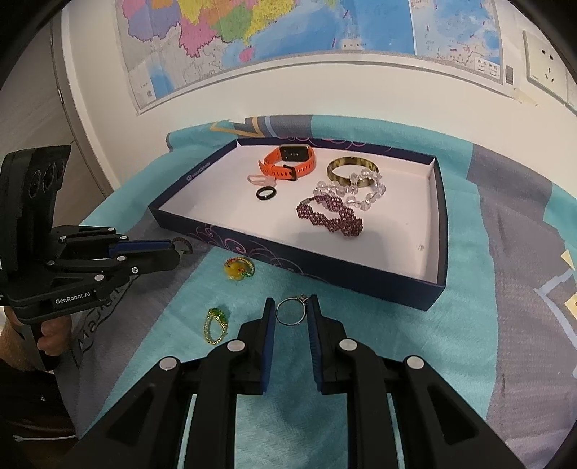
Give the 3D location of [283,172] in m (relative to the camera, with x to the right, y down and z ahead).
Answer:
(-0.008, -0.089, 0.248)

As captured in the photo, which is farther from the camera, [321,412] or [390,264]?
[390,264]

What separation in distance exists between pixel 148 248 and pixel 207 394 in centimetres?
14.0

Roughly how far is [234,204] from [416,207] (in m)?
0.195

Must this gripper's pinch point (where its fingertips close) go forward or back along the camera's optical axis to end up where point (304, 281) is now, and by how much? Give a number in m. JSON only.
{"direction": "forward", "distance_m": 0.032}

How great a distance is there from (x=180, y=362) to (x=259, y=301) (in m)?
0.091

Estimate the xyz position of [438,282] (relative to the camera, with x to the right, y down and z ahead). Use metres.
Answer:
(0.092, 0.020, 0.113)

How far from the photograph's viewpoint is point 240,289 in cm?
16.5

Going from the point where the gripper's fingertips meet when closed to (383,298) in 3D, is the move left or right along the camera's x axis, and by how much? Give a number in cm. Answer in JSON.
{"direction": "right", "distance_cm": 6.2}

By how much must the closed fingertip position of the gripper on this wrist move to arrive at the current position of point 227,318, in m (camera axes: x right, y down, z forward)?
(-0.046, 0.013, 0.020)

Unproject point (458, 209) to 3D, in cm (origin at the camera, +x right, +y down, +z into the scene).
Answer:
(17.9, -4.3, 18.2)

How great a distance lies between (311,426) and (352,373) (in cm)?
6.2

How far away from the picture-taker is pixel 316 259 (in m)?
0.140

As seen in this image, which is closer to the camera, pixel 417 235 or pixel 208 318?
pixel 208 318

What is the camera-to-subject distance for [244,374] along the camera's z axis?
6.9cm

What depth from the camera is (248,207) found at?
0.232 metres

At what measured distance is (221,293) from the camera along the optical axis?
0.540 ft

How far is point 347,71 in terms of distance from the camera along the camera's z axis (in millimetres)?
239

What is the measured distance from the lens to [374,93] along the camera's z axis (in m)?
0.247

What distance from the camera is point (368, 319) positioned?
13.2 centimetres

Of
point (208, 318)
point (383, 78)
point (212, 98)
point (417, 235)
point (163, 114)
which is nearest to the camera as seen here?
point (208, 318)

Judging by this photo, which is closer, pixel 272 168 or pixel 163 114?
pixel 272 168

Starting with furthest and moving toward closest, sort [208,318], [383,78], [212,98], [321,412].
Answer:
[212,98]
[383,78]
[208,318]
[321,412]

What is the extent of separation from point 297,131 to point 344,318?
0.315 metres

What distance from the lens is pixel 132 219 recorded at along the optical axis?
27.5 cm

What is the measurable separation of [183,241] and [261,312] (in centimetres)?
9.8

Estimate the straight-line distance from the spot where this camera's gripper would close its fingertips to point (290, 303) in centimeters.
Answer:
1.6
